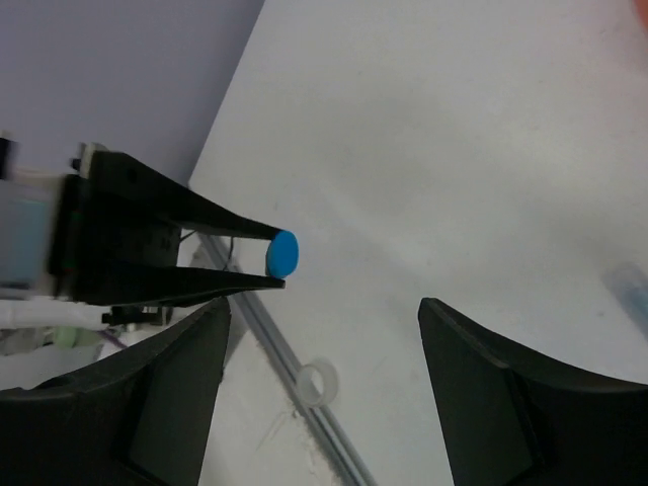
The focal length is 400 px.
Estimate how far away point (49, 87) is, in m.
0.591
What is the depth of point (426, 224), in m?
0.388
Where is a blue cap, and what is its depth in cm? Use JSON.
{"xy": [282, 254], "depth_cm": 25.2}
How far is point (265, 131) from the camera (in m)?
0.597
